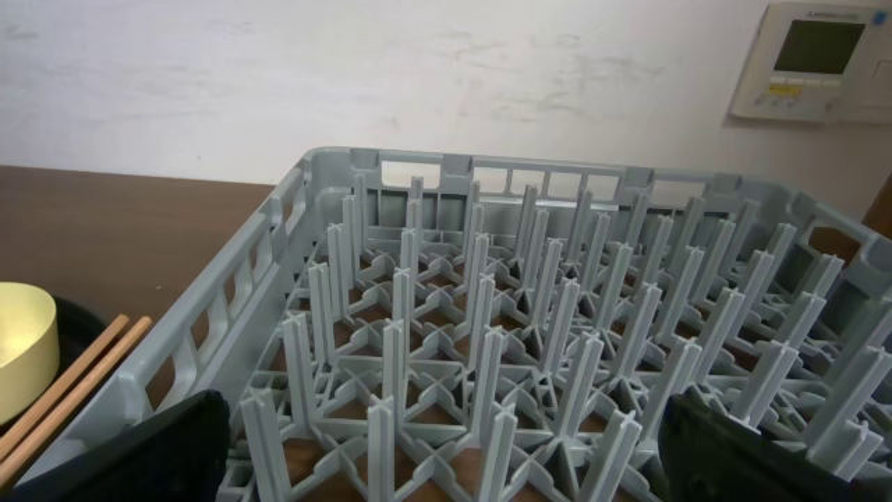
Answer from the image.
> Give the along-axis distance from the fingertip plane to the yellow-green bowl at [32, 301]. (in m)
0.195 meters
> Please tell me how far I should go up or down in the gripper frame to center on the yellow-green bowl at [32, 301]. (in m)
down by 0.092 meters
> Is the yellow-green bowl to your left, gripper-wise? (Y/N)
Y
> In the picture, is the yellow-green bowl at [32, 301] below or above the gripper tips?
above
